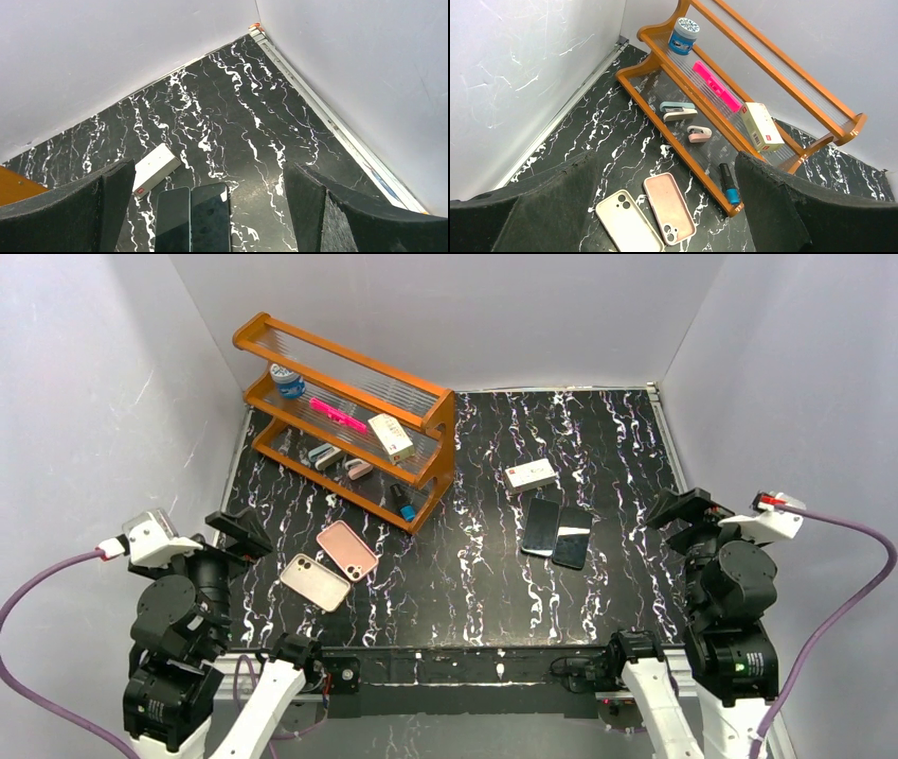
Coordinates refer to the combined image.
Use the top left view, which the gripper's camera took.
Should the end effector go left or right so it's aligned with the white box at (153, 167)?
left
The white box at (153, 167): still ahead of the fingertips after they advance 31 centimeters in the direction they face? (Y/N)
N
